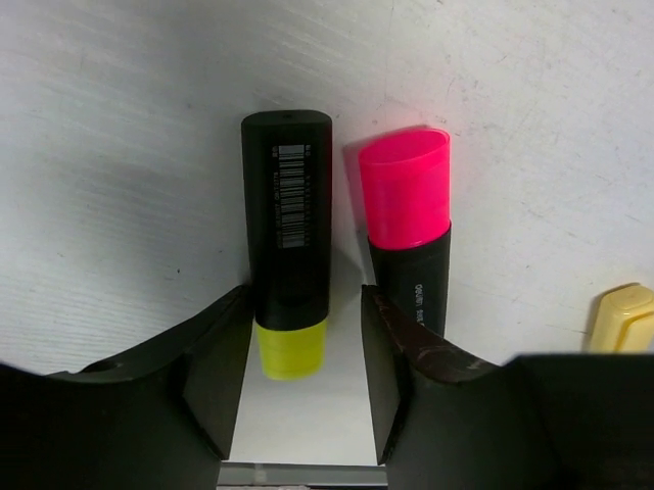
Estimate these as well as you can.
Q1. Please say if the pink highlighter at column 403, row 163 is on the left or right of the tool.
A1. Right.

